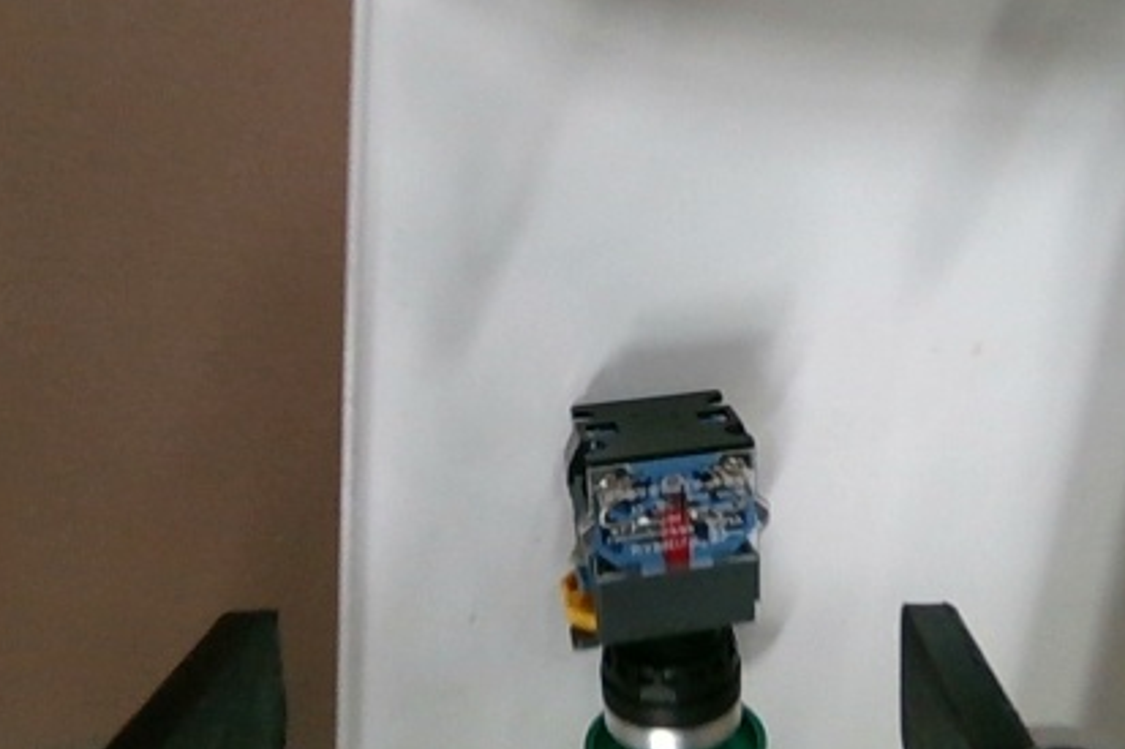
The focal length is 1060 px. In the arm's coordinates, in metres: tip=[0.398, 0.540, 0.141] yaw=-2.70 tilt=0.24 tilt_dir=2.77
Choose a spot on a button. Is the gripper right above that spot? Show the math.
Button: pixel (671, 603)
Spot straight below the gripper: (571, 515)
Gap right in the image: about 0.016 m
Gap up in the image: about -0.013 m
Image right, in the arm's axes = (cos(yaw), sin(yaw)) = (cos(-2.70), sin(-2.70)) = (-0.904, -0.427)
Image up, in the arm's axes = (-sin(yaw), cos(yaw)) = (0.427, -0.904)
Move = gap right * image right + gap up * image up = 0.016 * (-0.904, -0.427) + (-0.013) * (0.427, -0.904) = (-0.020, 0.005) m
New position = tip + move = (0.398, 0.540) + (-0.020, 0.005) = (0.378, 0.545) m
Length of the move = sqrt((-0.020)^2 + 0.005^2) = 0.021 m
Lined up (within 0.02 m)? 0.021 >= 0.02, so no
